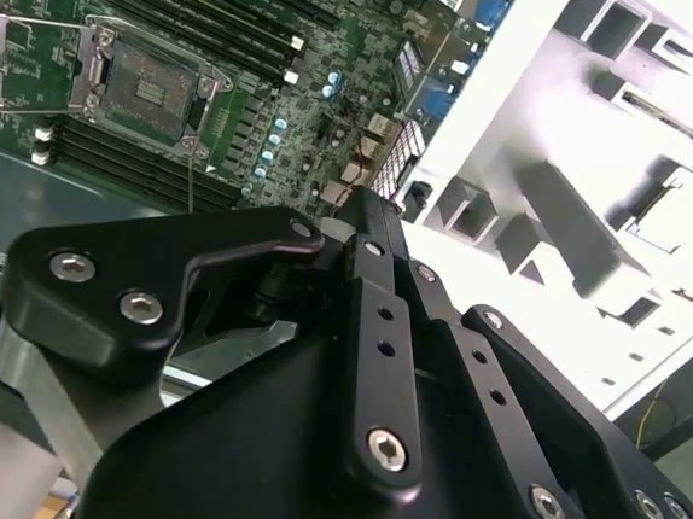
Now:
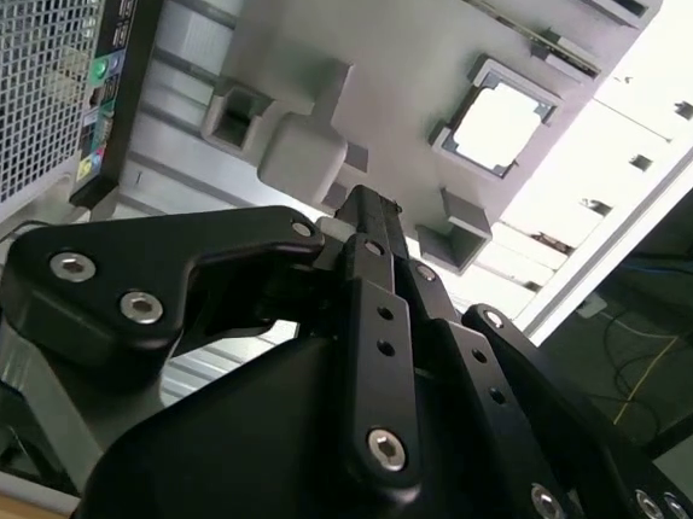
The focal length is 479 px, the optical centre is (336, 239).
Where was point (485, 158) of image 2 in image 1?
[661, 239]
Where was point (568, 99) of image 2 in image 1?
out of view
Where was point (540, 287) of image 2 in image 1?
[674, 332]
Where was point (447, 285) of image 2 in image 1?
[597, 332]
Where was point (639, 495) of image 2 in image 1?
on the gripper
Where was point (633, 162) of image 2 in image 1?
out of view
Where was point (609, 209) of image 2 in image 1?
out of view
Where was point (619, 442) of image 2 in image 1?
on the gripper
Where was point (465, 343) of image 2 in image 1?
on the gripper
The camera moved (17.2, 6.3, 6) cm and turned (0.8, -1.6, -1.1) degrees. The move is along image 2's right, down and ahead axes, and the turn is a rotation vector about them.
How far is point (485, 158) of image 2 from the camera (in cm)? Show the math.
Match in image 1: (661, 239)
Lens distortion: small
Corrected for the turn = (661, 239) rotated by (-0.8, 1.6, 1.1) degrees = (681, 252)
Parallax in x = 681 - 485 = 196 px
Pixels from centre = 681 - 336 = 345 px
Depth = (focal length * move right - pixels from centre * move ahead) / parallax = (479 * 17.2 - 345 * 6) / 196 = (8238.8 - 2070) / 196 = 6168.8 / 196 = 31.5 cm
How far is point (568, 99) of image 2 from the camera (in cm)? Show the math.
Match in image 1: out of view, so can't triangulate
Estimated depth: about 29.9 cm
